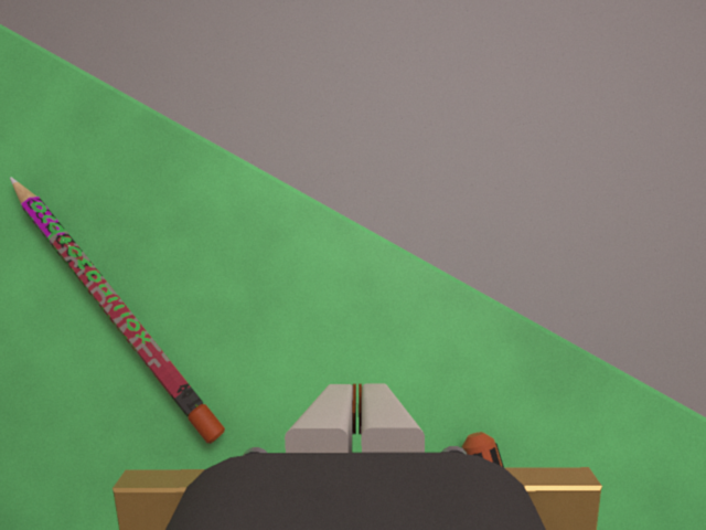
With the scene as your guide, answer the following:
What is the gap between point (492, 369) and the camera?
0.638 ft

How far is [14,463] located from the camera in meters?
0.192

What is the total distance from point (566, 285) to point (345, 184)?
0.495 meters

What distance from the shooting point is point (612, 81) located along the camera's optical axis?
107.9 cm

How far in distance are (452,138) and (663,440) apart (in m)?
0.942

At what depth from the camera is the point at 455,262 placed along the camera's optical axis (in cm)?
102.2

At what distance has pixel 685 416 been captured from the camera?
0.191 metres

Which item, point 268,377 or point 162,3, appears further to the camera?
point 162,3

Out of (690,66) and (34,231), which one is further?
(690,66)

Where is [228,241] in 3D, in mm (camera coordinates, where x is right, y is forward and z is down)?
(-51, 204, -10)

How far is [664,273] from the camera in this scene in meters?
1.011

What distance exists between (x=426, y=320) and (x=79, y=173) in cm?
15.6

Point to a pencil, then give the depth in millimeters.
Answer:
(120, 316), 192 millimeters

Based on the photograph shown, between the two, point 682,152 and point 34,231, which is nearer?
point 34,231

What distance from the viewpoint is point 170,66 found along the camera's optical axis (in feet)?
3.612

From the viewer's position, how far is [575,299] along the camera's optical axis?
100.6cm

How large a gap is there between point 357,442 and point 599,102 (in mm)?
1108

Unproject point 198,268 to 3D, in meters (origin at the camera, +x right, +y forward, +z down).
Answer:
(-0.063, 0.203, 0.002)
